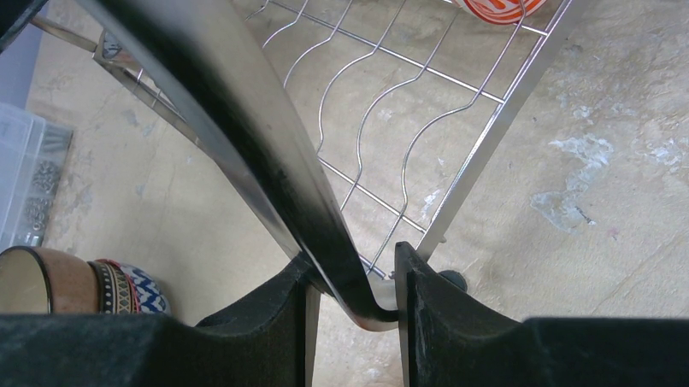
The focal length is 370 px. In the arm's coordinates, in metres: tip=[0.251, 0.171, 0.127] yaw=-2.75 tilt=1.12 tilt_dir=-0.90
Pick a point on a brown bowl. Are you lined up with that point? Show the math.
Brown bowl: at (44, 279)
Going straight down, the gripper lands at: (446, 255)
Error right in the picture ≈ -0.256 m
Error up in the picture ≈ -0.018 m
Picture right, in the arm's axes = (cos(yaw), sin(yaw)) = (cos(-2.75), sin(-2.75)) = (-0.924, -0.382)
Picture up, in the arm's axes = (-sin(yaw), cos(yaw)) = (0.382, -0.924)
Move = error right × picture right + error up × picture up = -0.256 × (-0.924, -0.382) + (-0.018) × (0.382, -0.924) = (0.230, 0.114) m
New position = tip + move = (0.251, 0.171) + (0.230, 0.114) = (0.481, 0.285) m
Distance to move = √(0.230² + 0.114²) = 0.257 m
Lined up (within 0.02 m)? 0.257 ≥ 0.02, so no
